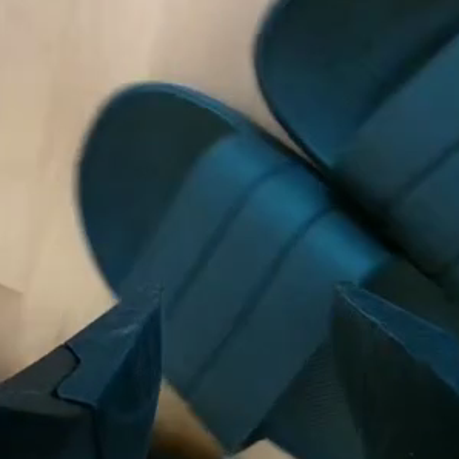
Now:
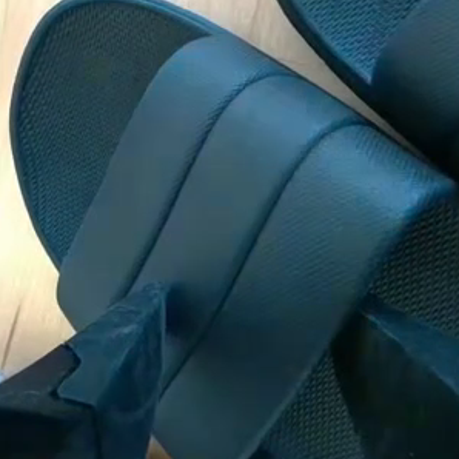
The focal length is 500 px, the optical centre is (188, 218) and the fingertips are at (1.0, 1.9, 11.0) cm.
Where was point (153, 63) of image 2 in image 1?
[194, 145]
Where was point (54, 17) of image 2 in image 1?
[114, 104]
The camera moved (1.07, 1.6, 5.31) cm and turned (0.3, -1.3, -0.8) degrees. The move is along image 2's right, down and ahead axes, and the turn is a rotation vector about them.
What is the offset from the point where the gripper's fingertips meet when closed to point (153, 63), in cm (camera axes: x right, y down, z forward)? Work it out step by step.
In image 1: (194, 145)
Lens distortion: small
Corrected for the turn = (194, 145) rotated by (-0.3, 1.3, 0.8) degrees = (206, 148)
Shift in y = 148 - 63 = 85 px
Pixels from centre = 148 - 218 = -70 px
Depth = (focal length × move down - pixels from centre × move ahead) / shift = (500 × 1.6 - (-70) × 5.31) / 85 = (800 - (-371.7)) / 85 = 1171.7 / 85 = 13.8 cm
Right of the camera = (x - centre x) × depth / focal length = (153 - 188) × 13.8 / 500 = -1.0 cm
Down from the camera = (y - centre y) × depth / focal length = (63 - 218) × 13.8 / 500 = -4.3 cm
Offset = (right, down, depth) - fingertips = (-1.0, -4.3, 13.8) - (1.0, 1.9, 11.0) = (-2.0, -6.2, 2.8) cm
Between the fingers? no
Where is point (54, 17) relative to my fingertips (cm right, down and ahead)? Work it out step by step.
In image 1: (114, 104)
Lens distortion: small
Corrected for the turn = (114, 104) rotated by (-0.3, 1.3, 0.8) degrees = (127, 106)
Shift in y = 106 - 17 = 89 px
Pixels from centre = 106 - 218 = -112 px
Depth = (focal length × move down - pixels from centre × move ahead) / shift = (500 × 1.6 - (-112) × 5.31) / 89 = (800 - (-594.72)) / 89 = 1394.72 / 89 = 15.7 cm
Right of the camera = (x - centre x) × depth / focal length = (54 - 188) × 15.7 / 500 = -4.2 cm
Down from the camera = (y - centre y) × depth / focal length = (17 - 218) × 15.7 / 500 = -6.3 cm
Offset = (right, down, depth) - fingertips = (-4.2, -6.3, 15.7) - (1.0, 1.9, 11.0) = (-5.2, -8.2, 4.7) cm
Between the fingers? no
